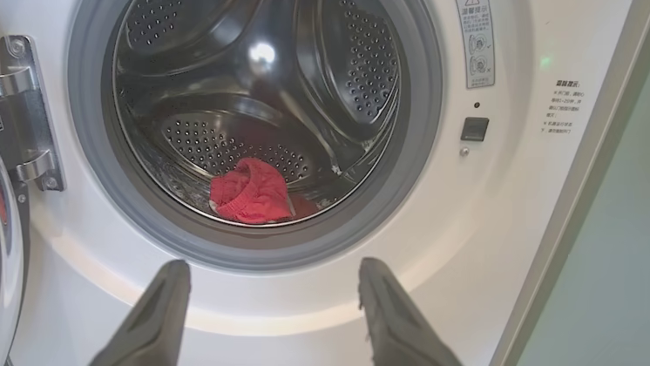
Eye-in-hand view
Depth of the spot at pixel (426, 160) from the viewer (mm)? The camera is 419 millimetres from the spot at pixel (426, 160).
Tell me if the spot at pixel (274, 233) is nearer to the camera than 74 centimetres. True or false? True.
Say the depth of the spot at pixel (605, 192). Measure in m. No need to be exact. Maybe 0.44 metres.
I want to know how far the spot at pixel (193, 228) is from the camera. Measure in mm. It's about 447 millimetres away.
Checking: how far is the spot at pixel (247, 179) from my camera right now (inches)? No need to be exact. Maybe 22 inches.
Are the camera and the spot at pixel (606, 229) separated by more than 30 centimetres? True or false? True.
